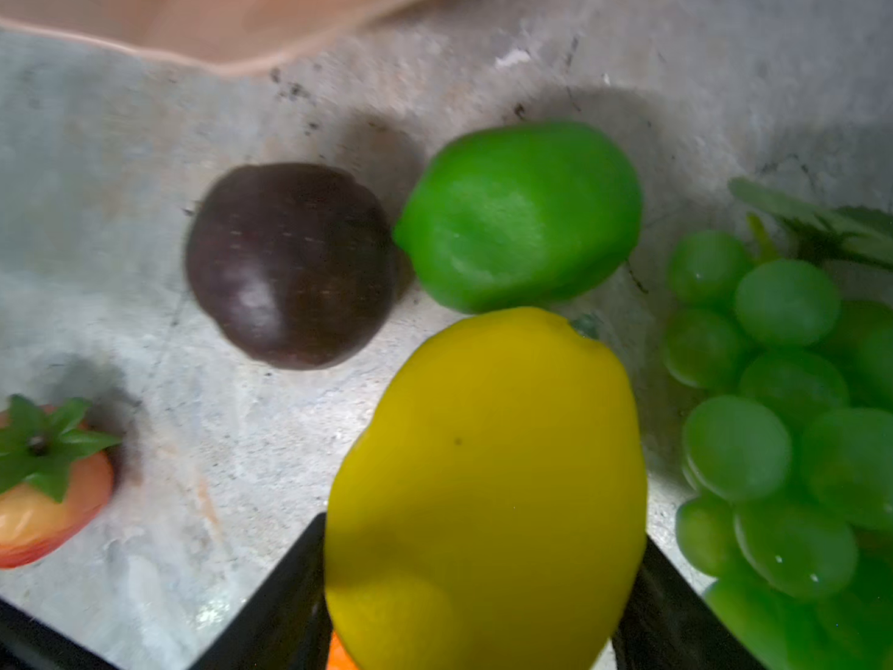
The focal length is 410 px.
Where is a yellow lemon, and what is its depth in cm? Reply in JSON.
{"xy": [487, 508], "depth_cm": 6.7}
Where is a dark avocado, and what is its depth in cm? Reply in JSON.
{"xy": [289, 247], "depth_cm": 10.0}
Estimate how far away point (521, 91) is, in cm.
13.9
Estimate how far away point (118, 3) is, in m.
0.121
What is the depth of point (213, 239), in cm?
10.5
